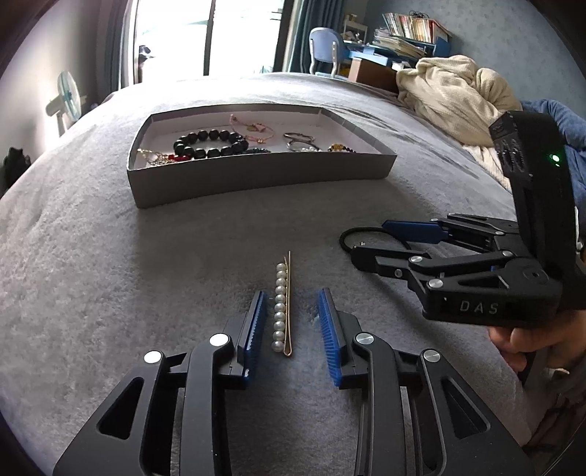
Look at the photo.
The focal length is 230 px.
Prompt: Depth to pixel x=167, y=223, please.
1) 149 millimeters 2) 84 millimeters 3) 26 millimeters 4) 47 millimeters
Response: 1

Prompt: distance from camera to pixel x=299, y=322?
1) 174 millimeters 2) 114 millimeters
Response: 2

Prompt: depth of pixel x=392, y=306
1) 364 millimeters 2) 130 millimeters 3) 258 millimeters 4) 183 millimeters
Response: 2

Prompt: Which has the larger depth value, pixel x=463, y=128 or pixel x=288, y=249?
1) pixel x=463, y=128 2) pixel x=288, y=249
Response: 1

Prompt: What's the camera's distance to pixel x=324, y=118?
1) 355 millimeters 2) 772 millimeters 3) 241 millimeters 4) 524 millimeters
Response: 1

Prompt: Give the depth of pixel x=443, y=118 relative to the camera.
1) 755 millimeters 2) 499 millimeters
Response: 1

